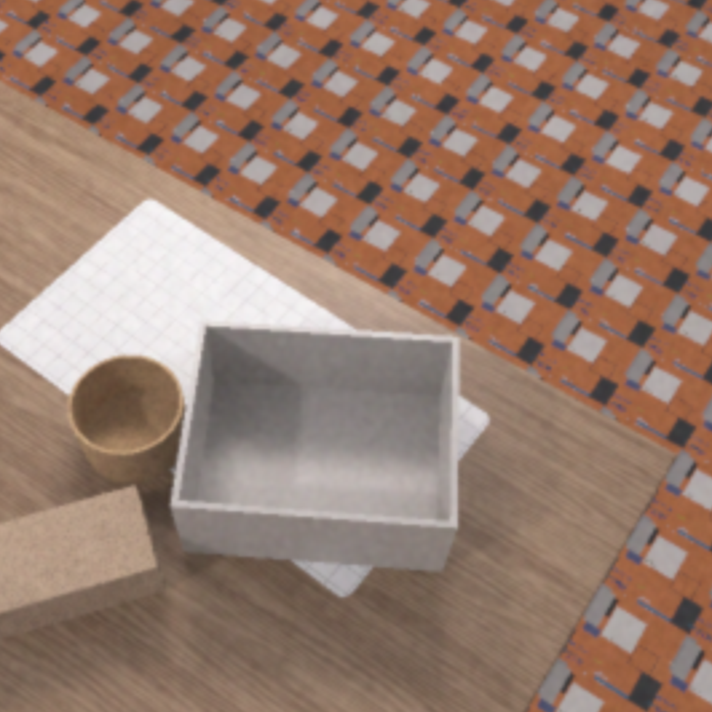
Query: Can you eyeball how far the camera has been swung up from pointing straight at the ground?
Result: Approximately 33°
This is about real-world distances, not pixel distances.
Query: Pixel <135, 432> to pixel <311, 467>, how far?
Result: Approximately 15.1 cm
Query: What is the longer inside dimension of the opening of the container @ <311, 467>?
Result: Approximately 19.2 cm
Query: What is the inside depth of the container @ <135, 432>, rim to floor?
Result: Approximately 5.1 cm
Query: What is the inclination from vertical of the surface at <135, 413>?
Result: Approximately 90°
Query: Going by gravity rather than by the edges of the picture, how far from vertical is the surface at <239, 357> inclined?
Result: Approximately 0°
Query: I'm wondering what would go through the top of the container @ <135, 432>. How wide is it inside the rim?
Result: Approximately 8.5 cm
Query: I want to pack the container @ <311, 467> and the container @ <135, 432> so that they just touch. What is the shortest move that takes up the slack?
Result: Approximately 0.8 cm
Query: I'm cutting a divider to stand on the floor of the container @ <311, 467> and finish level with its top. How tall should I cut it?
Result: Approximately 8.2 cm
